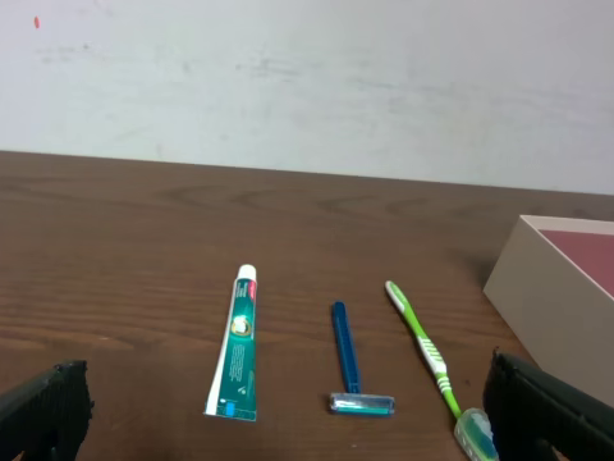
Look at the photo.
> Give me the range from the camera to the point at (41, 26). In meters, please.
0.47
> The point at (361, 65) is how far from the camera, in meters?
0.56
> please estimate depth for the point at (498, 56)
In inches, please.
23
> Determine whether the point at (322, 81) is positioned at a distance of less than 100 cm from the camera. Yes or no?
Yes.
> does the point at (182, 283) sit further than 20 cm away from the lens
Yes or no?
Yes.
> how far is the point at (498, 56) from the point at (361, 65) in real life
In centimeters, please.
19
